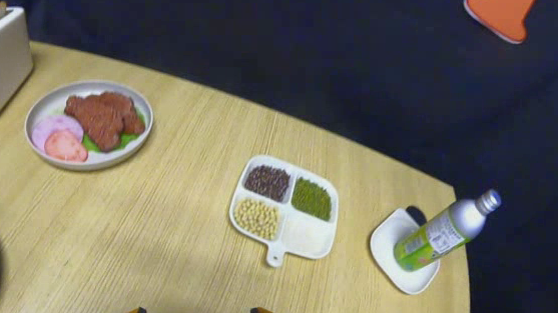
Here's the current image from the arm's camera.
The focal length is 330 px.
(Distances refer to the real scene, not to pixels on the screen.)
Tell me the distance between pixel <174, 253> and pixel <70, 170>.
20.4 centimeters or so.
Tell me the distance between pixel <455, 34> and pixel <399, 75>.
15.7 centimeters or so.
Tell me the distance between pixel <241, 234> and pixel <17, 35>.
53.5 centimeters or so.
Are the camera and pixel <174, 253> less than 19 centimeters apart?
No
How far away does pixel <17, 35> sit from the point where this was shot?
That's 39.7 centimeters.
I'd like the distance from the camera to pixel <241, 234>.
Roughly 41.0 centimeters.
